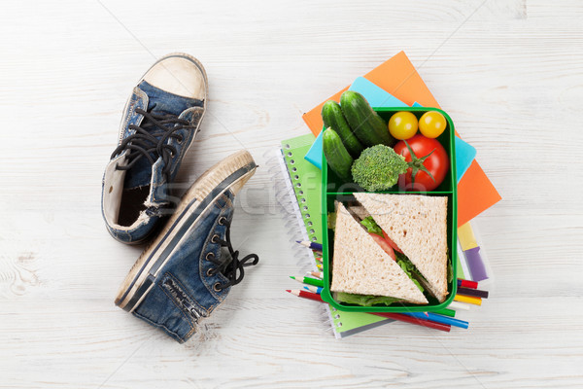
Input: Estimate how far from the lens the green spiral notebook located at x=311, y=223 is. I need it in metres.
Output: 0.597 m.
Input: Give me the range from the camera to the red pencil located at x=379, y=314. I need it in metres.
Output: 0.593 m.
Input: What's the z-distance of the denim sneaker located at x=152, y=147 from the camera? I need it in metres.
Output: 0.592 m.
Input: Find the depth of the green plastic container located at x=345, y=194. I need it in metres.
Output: 0.554 m.
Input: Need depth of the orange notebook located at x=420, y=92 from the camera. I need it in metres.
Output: 0.598 m.
